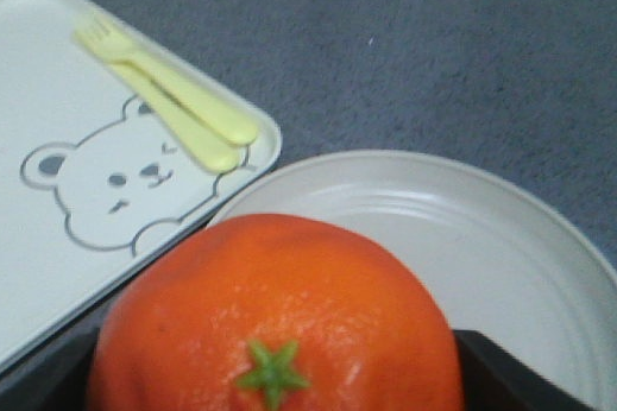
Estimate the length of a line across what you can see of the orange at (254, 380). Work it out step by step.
Actual span ≈ 6.1 cm
Edges: (90, 380), (459, 380)
Span in the image = 459 - 90 = 369 px
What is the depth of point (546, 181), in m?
0.337
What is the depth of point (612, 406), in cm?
24.3
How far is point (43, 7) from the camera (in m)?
0.397
